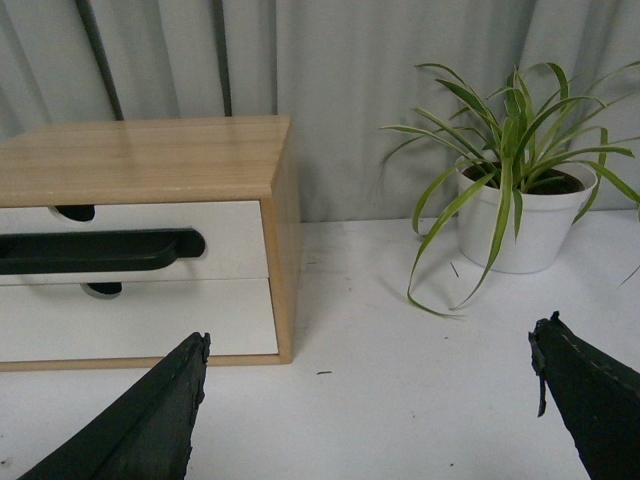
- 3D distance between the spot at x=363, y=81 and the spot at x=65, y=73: 413mm
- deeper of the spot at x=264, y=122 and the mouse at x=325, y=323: no mouse in this image
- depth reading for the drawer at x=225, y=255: 351mm
